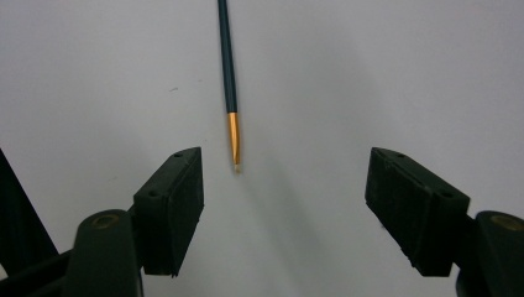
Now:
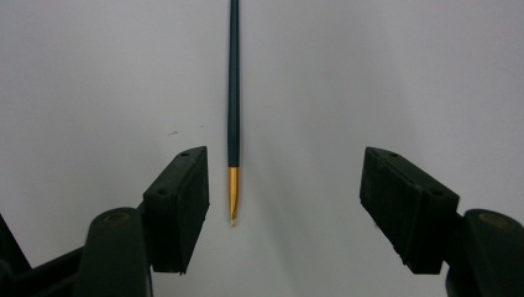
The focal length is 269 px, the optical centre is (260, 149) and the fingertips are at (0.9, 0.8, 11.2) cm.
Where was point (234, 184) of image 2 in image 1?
[235, 128]
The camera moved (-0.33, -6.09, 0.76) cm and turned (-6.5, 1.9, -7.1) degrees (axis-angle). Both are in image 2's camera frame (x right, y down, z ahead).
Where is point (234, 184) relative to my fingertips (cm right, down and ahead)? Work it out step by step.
Match in image 1: (235, 128)
Lens distortion: small
Corrected for the turn = (235, 128) rotated by (6.5, -1.9, 7.1) degrees = (230, 93)
Shift in y = 93 − 184 = -91 px
Pixels from centre = 93 − 149 = -56 px
Depth = (focal length × move down − pixels from centre × move ahead) ÷ shift = (269 × (-6.09) − (-56) × 0.76) ÷ (-91) = (-1638.21 − (-42.56)) ÷ (-91) = -1595.65 ÷ (-91) = 17.5 cm
Right of the camera = (x − centre x) × depth ÷ focal length = (234 − 260) × 17.5 ÷ 269 = -1.7 cm
Down from the camera = (y − centre y) × depth ÷ focal length = (184 − 149) × 17.5 ÷ 269 = 2.3 cm
From the fingertips = (right, down, depth) − fingertips = (-1.7, 2.3, 17.5) − (0.9, 0.8, 11.2) = (-2.6, 1.5, 6.3) cm
Is that point where the fingertips would close? no
